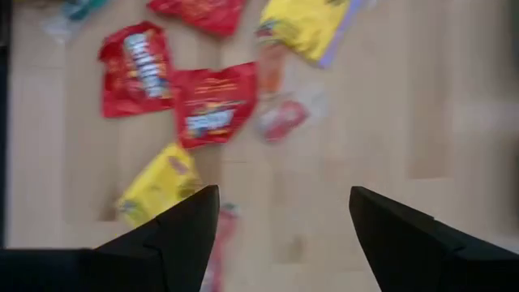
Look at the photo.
Before I do anything, I need to know how wide the red candy packet at (134, 53) is. (Unit: meters) Tell me briefly. Answer: About 0.055 m, judging by the image.
How long is the red candy packet at (134, 53) in actual size, in meters? Answer in a sentence. Answer: It's about 0.078 m long.
